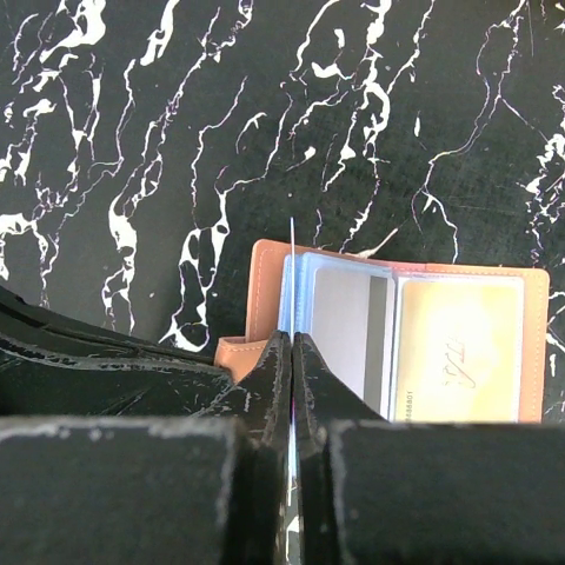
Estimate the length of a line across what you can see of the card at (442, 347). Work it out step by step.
Actual span ≈ 6.0 cm
Edge pixels: (396, 346), (520, 351)
Span in the image = √((520 − 396)² + (351 − 346)²) = 124 px
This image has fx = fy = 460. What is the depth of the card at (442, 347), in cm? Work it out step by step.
Distance = focal length × actual span / span in the image = 460 × 6.0 / 124 = 22.3 cm
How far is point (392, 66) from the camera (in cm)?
25.2
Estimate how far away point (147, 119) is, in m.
0.28
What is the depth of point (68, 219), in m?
0.29
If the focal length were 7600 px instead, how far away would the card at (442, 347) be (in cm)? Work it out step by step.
Distance = focal length × actual span / span in the image = 7600 × 6.0 / 124 = 367.7 cm
